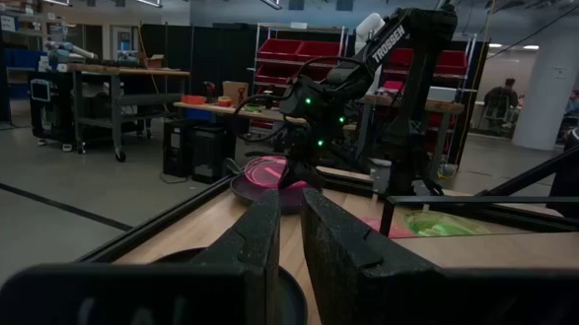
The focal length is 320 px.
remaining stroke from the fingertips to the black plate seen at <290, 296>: 19 centimetres
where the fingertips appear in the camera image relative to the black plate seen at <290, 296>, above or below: above
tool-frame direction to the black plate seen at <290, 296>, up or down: down
